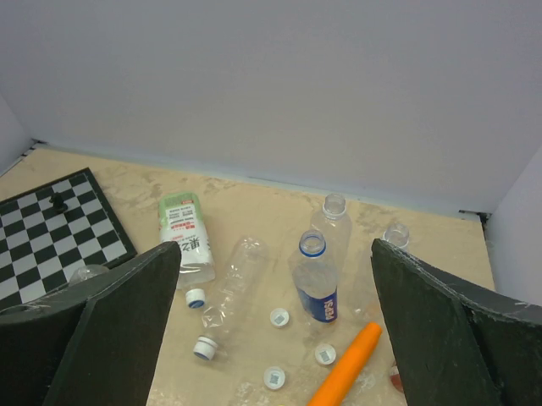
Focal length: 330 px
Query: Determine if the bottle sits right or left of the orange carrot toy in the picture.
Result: Left.
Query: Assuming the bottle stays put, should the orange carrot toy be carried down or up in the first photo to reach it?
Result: Up.
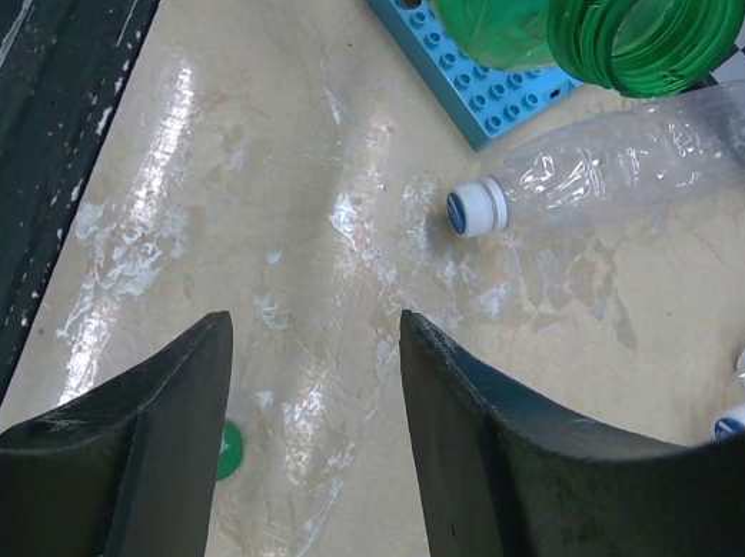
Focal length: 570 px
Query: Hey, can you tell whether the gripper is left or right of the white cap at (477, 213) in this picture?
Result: Left.
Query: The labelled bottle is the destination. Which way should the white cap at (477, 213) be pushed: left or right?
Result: Right.
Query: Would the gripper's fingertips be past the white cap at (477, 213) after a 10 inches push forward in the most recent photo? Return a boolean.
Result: True
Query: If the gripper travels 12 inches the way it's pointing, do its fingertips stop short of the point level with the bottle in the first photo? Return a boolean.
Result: False
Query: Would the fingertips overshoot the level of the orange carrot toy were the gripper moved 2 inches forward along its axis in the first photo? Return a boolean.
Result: True
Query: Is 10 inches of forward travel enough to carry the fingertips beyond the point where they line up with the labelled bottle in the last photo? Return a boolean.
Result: True
